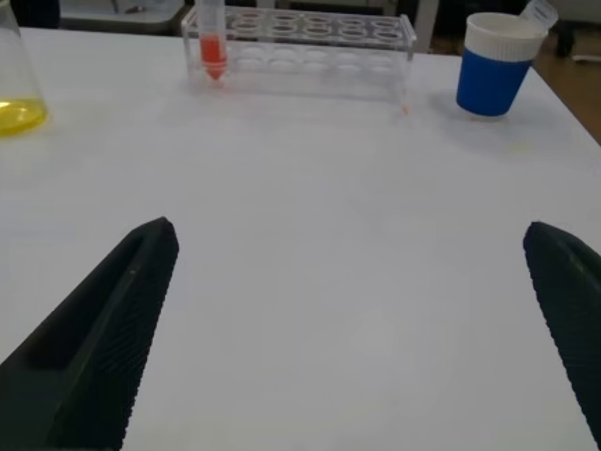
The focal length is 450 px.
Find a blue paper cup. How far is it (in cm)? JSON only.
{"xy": [504, 36], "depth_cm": 42.2}
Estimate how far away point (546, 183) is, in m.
0.416
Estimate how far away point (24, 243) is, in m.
0.320
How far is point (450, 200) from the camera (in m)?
0.388
